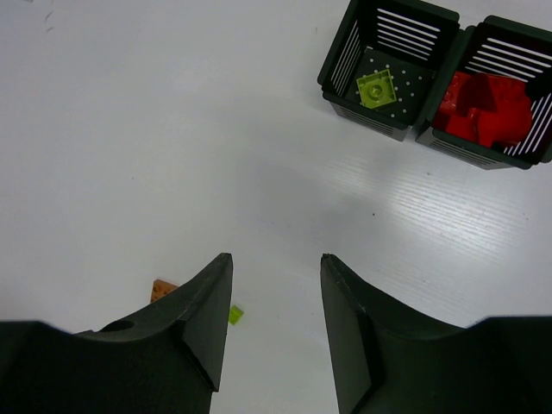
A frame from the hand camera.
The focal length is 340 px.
Taking depth into account, the point at <206, 221> and the point at <311, 52> are 226 millimeters apart.
The Euclidean distance from the point at <201, 152> to the point at <71, 78> measures 218 millimeters.
When the point at <311, 52> and the point at <71, 78> are compared by camera distance, the farther is the point at <71, 78>.
The real-world distance between the point at <142, 317> and the point at <489, 67> is approximately 324 millimeters.
